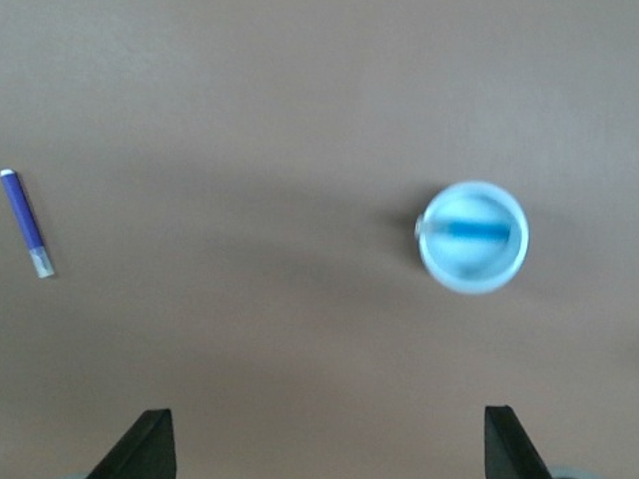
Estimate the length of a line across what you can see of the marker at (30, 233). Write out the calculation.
Actual size ~ 13.3 cm
Endpoints: (6, 168), (47, 276)
Size in pixels = sqrt((47 - 6)**2 + (276 - 168)**2) = 116 px
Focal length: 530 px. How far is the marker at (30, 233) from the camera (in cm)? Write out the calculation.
Distance = focal length * actual size / size in pixels = 530 * 13.3 / 116 = 60.8 cm
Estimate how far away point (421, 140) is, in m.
0.534
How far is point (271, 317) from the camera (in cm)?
58.1
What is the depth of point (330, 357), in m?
0.576
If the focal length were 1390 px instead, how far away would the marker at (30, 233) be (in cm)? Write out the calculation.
Distance = focal length * actual size / size in pixels = 1390 * 13.3 / 116 = 159.4 cm
